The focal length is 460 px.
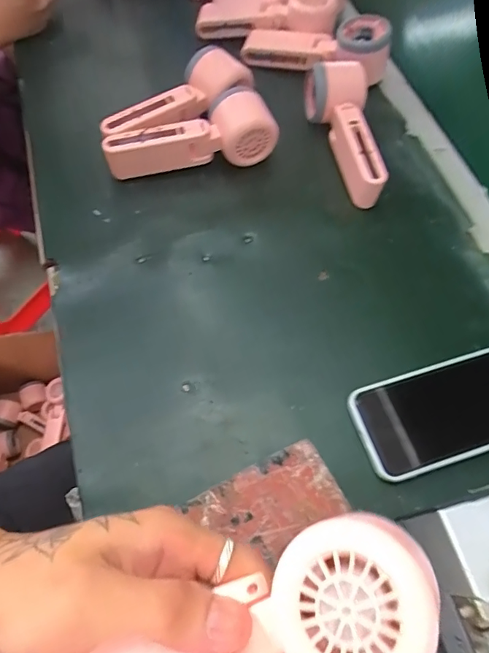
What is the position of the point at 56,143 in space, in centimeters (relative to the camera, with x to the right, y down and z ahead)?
(-24.0, -23.4, 59.1)

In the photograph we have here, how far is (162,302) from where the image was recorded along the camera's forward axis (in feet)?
1.335

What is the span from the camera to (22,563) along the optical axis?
0.198 metres

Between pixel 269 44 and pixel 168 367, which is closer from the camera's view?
pixel 168 367

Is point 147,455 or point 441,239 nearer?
point 147,455

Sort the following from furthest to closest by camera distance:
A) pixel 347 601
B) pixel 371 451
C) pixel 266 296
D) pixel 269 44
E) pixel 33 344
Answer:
pixel 33 344
pixel 269 44
pixel 266 296
pixel 371 451
pixel 347 601

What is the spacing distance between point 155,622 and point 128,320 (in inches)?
10.28

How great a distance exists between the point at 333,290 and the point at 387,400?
0.380ft

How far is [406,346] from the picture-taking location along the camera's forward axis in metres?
0.395

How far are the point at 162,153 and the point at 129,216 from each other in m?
0.070

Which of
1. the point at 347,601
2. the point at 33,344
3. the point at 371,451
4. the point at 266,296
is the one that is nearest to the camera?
the point at 347,601

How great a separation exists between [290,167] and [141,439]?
31.5cm

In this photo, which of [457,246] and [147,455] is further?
[457,246]

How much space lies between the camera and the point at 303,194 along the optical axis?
474 mm

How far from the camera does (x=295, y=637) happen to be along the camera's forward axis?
0.546 feet

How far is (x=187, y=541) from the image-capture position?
213mm

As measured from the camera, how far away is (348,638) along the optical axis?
0.524 feet

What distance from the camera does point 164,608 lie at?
179 millimetres

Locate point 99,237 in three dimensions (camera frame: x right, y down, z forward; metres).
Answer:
(-0.142, -0.087, 0.452)

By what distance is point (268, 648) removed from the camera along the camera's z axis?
185 millimetres

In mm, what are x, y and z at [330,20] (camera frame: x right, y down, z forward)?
(104, -369, 560)

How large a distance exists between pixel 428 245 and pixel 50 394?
86.7 cm

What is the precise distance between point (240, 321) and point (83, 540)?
0.241 metres
